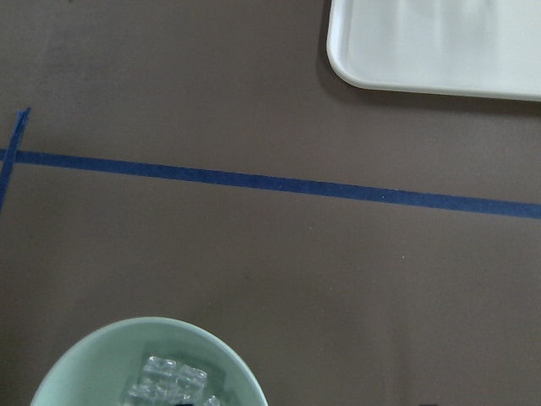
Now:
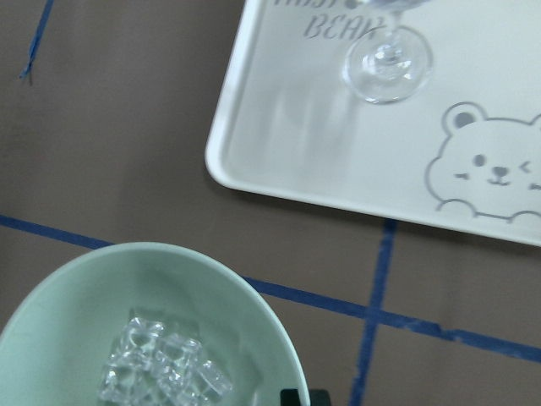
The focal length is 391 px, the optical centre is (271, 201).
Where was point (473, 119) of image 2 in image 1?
out of view
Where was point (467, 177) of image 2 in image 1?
out of view
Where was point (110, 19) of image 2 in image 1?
out of view
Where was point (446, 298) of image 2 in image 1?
out of view
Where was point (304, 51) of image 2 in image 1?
out of view
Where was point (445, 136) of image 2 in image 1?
out of view
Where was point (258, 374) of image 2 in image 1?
out of view
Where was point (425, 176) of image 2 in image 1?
out of view
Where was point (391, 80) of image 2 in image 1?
out of view
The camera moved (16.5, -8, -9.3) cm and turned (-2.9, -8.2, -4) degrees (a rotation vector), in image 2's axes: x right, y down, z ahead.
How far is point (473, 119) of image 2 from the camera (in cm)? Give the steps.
Match in image 1: out of view, so can't triangulate
Depth: about 30.9 cm
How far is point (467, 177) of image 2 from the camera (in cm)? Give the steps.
Match in image 1: out of view, so can't triangulate
Depth: about 30.2 cm
